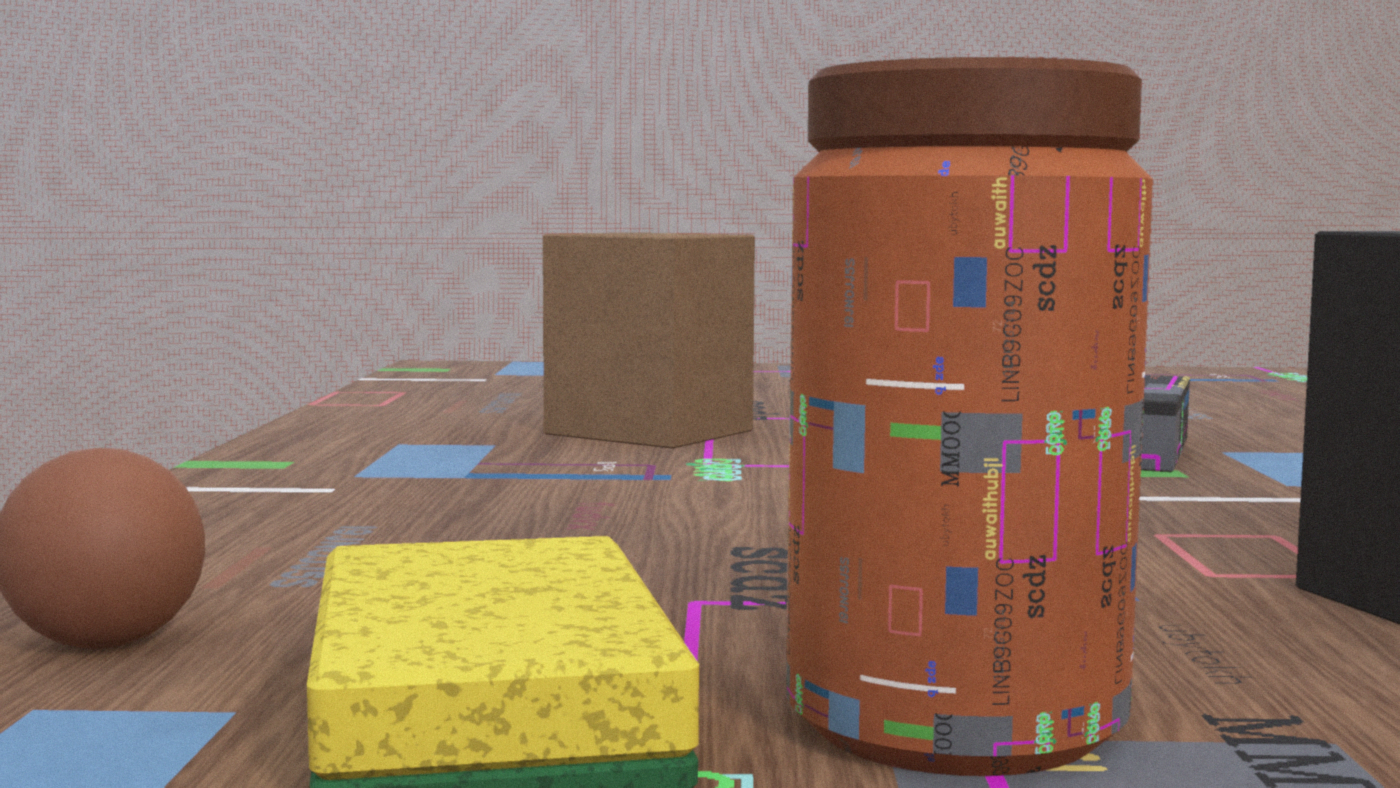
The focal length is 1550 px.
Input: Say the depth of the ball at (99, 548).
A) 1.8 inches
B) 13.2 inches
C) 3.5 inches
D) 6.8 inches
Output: B) 13.2 inches
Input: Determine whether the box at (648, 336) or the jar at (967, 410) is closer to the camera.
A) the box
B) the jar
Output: B) the jar
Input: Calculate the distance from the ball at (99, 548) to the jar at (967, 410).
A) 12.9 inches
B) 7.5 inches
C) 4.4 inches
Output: B) 7.5 inches
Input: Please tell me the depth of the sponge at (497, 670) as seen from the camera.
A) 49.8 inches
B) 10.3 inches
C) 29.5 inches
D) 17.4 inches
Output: B) 10.3 inches
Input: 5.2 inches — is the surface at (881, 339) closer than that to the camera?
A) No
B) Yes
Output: A) No
